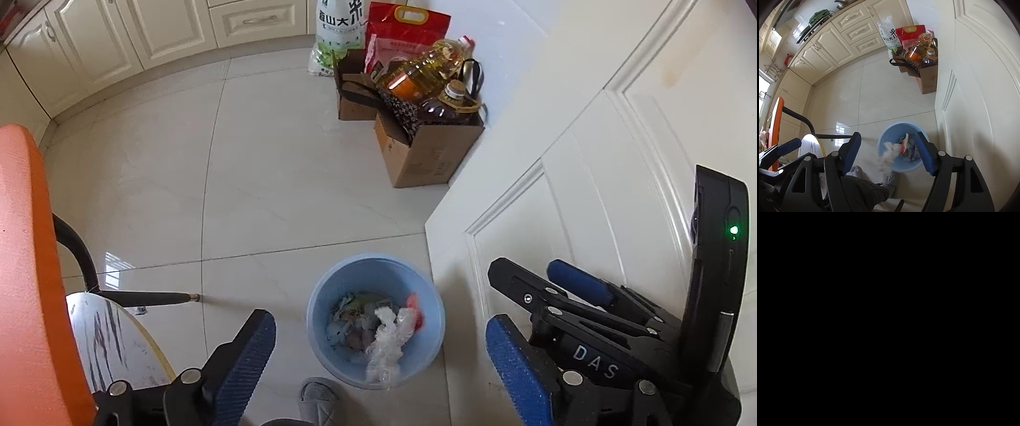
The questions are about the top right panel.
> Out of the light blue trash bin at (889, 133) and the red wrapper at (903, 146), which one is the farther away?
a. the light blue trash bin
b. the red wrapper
b.
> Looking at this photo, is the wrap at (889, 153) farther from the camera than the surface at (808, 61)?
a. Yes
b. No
b.
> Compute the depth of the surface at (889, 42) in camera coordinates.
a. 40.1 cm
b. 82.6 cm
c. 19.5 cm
b.
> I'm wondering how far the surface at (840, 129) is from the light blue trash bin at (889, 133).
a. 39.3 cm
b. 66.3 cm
b.
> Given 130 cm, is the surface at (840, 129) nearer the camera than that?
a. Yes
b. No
a.
